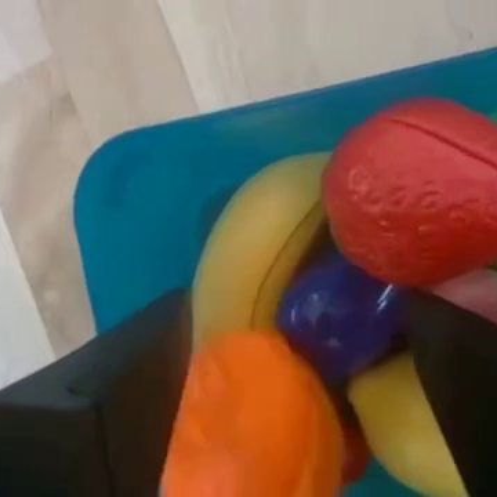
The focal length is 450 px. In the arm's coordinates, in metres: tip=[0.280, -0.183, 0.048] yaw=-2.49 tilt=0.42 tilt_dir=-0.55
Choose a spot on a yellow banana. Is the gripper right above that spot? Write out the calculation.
Yellow banana: at (243, 262)
Where the gripper would land: (298, 321)
Gap right in the picture ≈ -0.012 m
Gap up in the picture ≈ 0.014 m
Picture right, in the arm's axes = (cos(yaw), sin(yaw)) = (cos(-2.49), sin(-2.49)) = (-0.795, -0.606)
Picture up, in the arm's axes = (-sin(yaw), cos(yaw)) = (0.606, -0.795)
Move = gap right * picture right + gap up * picture up = -0.012 * (-0.795, -0.606) + 0.014 * (0.606, -0.795) = (0.018, -0.004) m
New position = tip + move = (0.280, -0.183) + (0.018, -0.004) = (0.298, -0.187) m
Length of the move = sqrt(0.018^2 + (-0.004)^2) = 0.018 m
Lined up (within 0.02 m)? 0.018 < 0.02, so yes
